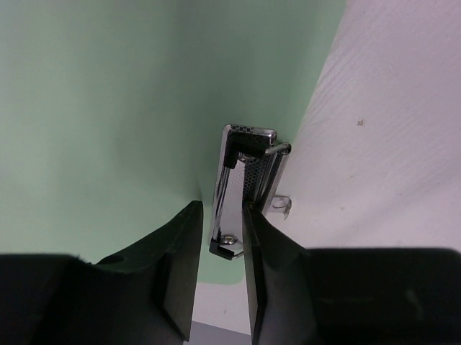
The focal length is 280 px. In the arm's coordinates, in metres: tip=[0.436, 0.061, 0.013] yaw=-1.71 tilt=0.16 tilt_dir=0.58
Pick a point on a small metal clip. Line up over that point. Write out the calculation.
Small metal clip: at (252, 159)
Spot straight below the gripper: (221, 204)
Gap right in the picture ≈ 0.016 m
Gap up in the picture ≈ 0.033 m
Picture right, in the arm's axes = (cos(yaw), sin(yaw)) = (cos(-1.71), sin(-1.71)) = (-0.139, -0.990)
Picture up, in the arm's axes = (-sin(yaw), cos(yaw)) = (0.990, -0.139)
Move = gap right * picture right + gap up * picture up = 0.016 * (-0.139, -0.990) + 0.033 * (0.990, -0.139) = (0.030, -0.020) m
Goal = tip + move = (0.436, 0.061) + (0.030, -0.020) = (0.466, 0.041) m
Length of the move = sqrt(0.030^2 + (-0.020)^2) = 0.036 m
Lined up already (within 0.02 m)? 0.036 >= 0.02, so no
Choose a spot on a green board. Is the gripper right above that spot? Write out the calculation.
Green board: at (120, 91)
Spot straight below the gripper: (221, 204)
Gap right in the picture ≈ -0.039 m
Gap up in the picture ≈ 0.062 m
Picture right, in the arm's axes = (cos(yaw), sin(yaw)) = (cos(-1.71), sin(-1.71)) = (-0.139, -0.990)
Picture up, in the arm's axes = (-sin(yaw), cos(yaw)) = (0.990, -0.139)
Move = gap right * picture right + gap up * picture up = -0.039 * (-0.139, -0.990) + 0.062 * (0.990, -0.139) = (0.067, 0.030) m
Goal = tip + move = (0.436, 0.061) + (0.067, 0.030) = (0.503, 0.091) m
Length of the move = sqrt(0.067^2 + 0.030^2) = 0.073 m
Lined up (within 0.02 m)? 0.073 >= 0.02, so no
